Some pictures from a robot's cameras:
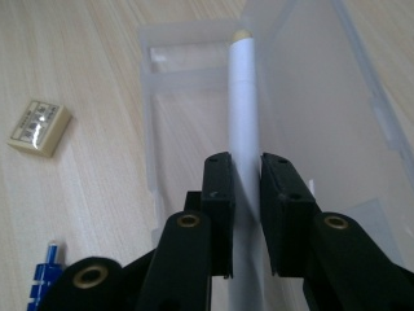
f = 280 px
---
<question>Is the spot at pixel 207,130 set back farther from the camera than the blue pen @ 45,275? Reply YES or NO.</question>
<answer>YES</answer>
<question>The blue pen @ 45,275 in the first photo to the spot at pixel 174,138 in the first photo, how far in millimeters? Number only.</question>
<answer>101</answer>
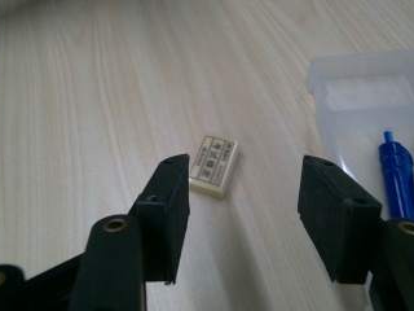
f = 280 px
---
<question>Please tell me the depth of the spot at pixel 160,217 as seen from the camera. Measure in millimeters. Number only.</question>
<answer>70</answer>
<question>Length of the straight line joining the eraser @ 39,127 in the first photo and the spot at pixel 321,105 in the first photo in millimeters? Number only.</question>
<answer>158</answer>
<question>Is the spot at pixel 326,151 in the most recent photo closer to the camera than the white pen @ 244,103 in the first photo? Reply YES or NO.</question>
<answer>NO</answer>
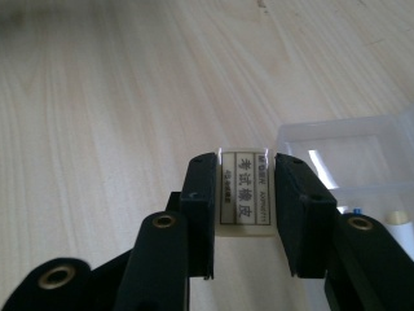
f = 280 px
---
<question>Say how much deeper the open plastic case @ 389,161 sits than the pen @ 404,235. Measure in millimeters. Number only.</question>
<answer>31</answer>
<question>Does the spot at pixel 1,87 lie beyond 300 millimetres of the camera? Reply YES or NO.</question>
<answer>NO</answer>
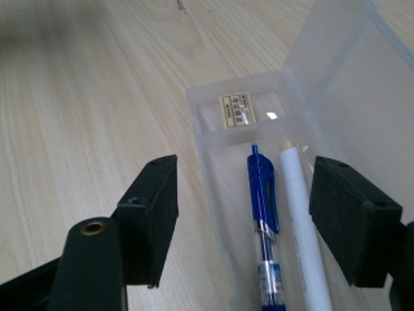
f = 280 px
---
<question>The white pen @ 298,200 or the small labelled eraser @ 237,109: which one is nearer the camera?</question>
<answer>white pen</answer>
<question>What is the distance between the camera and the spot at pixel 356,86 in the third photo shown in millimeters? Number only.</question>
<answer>198</answer>
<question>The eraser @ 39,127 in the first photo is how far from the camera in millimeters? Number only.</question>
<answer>170</answer>
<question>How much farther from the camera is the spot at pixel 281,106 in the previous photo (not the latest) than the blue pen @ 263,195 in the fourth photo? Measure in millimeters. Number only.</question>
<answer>27</answer>
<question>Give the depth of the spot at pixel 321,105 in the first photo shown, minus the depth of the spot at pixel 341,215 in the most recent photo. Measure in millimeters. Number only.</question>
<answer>47</answer>
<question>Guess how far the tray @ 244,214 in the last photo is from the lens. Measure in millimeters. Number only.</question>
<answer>172</answer>
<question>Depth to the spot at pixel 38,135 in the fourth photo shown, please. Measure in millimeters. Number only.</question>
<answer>218</answer>
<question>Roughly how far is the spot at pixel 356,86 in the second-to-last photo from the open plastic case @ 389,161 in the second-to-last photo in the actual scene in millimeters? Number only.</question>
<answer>60</answer>
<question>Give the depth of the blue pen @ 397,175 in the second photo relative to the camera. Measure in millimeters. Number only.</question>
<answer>143</answer>
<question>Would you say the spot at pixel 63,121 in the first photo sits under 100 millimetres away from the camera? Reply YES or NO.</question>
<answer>NO</answer>
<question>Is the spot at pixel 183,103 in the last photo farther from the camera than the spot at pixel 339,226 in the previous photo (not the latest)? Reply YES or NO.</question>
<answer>YES</answer>
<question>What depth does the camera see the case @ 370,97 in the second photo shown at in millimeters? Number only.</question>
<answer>179</answer>
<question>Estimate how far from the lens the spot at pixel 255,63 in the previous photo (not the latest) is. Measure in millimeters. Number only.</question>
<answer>210</answer>
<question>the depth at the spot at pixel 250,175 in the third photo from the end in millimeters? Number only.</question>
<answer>162</answer>
